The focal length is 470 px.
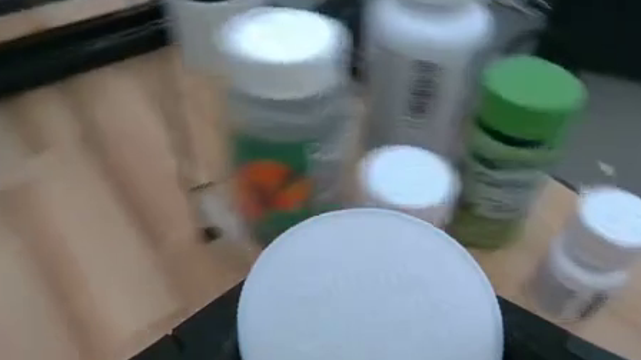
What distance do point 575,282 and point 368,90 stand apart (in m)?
0.156

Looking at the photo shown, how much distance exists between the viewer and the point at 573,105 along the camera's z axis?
8.18 inches

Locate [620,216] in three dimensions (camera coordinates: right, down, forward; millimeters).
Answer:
(130, 16, 199)

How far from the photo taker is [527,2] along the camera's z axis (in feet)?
6.853

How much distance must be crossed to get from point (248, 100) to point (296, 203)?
0.059m

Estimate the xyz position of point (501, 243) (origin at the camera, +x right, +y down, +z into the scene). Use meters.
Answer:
(0.104, 0.037, 0.263)

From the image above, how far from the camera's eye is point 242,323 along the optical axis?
77mm

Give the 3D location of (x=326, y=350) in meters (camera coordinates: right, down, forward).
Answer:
(0.001, 0.029, 0.076)

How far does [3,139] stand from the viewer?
1.331 ft

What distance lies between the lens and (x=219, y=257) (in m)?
0.314

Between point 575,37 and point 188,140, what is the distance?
1.793 m

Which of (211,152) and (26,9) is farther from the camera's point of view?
(26,9)

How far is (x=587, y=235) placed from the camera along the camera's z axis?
19.7 cm

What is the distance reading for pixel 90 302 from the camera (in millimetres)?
287

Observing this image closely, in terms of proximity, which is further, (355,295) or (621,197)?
(621,197)

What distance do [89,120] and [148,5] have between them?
20.3 centimetres

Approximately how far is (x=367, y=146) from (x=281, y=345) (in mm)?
242

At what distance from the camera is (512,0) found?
2.106 meters

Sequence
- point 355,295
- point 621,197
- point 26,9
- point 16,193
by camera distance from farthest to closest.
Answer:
point 26,9 > point 16,193 > point 621,197 > point 355,295

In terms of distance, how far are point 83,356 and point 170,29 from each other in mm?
388

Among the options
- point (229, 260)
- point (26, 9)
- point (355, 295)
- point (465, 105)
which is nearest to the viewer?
point (355, 295)

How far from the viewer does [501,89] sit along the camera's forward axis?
216 mm

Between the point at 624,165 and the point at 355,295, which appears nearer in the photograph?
the point at 355,295
